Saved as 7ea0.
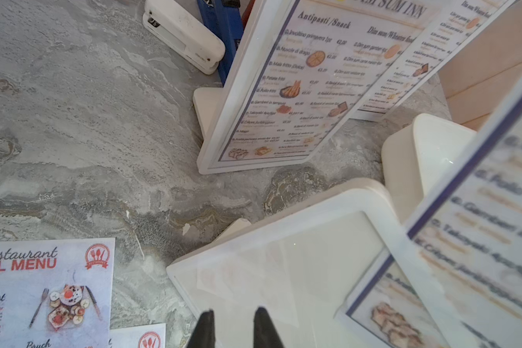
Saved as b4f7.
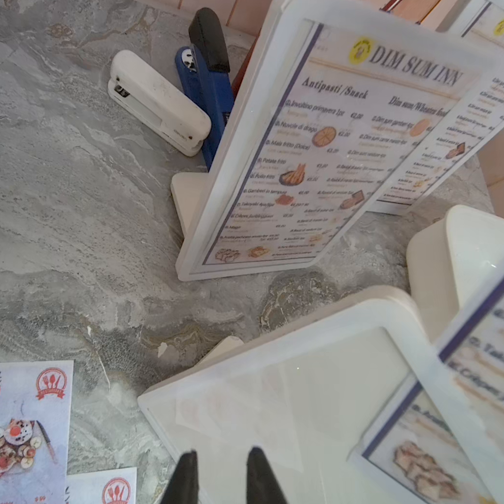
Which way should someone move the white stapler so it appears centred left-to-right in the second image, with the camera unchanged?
Right
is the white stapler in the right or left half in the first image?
Left
